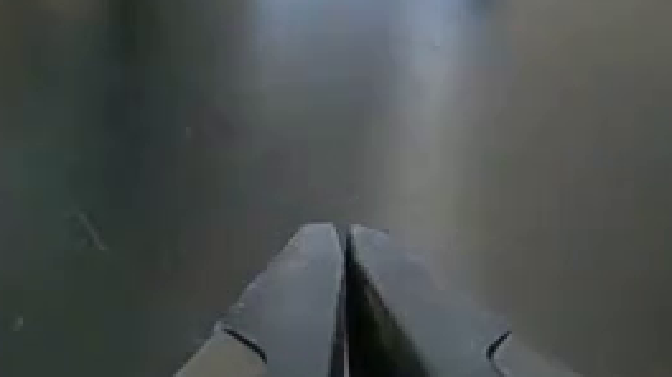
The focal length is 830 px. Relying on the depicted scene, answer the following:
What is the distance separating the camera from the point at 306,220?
0.261 meters

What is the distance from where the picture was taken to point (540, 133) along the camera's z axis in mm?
294

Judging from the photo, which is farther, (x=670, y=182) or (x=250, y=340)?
(x=670, y=182)

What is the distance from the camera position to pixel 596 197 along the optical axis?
27.7 centimetres

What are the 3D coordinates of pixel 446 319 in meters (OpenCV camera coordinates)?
(0.010, 0.012, 0.078)

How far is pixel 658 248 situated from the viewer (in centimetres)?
26.4

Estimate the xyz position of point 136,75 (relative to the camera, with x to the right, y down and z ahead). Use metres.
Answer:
(-0.075, -0.042, 0.300)

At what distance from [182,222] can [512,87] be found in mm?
134

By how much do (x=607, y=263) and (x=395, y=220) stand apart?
0.212 ft

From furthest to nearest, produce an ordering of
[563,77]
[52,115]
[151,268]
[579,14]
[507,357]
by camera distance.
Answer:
[579,14]
[563,77]
[52,115]
[151,268]
[507,357]

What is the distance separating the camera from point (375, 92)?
30.2cm

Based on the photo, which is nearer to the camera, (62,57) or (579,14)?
(62,57)

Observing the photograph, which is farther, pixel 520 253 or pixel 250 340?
pixel 520 253

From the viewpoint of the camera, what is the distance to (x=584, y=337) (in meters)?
0.241

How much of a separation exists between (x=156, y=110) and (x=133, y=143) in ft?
0.057

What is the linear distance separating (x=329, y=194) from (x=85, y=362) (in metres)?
0.092

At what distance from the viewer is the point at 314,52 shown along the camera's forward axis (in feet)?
1.035

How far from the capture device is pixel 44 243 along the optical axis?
24.8cm

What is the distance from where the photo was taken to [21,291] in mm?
236

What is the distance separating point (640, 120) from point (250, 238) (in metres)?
0.147

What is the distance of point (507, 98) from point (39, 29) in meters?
0.182

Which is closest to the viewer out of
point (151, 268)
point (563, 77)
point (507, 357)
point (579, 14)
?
point (507, 357)

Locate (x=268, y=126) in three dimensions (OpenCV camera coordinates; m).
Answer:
(-0.024, -0.022, 0.287)
